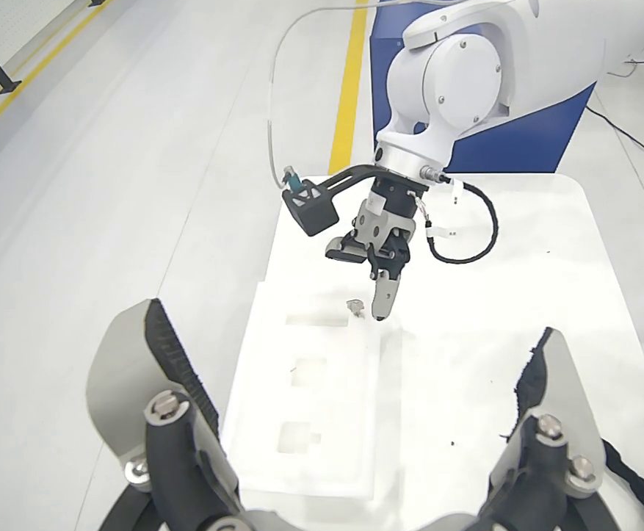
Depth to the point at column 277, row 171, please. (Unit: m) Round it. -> I'd estimate 1.77 meters.
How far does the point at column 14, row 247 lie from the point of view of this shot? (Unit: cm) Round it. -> Around 175 centimeters.
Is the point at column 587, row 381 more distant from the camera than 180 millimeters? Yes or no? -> yes
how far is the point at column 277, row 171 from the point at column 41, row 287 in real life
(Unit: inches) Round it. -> Just about 45 inches.
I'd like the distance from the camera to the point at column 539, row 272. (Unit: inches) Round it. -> I'd estimate 22 inches.
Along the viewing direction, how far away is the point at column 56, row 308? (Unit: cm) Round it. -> I'd estimate 148 centimeters.
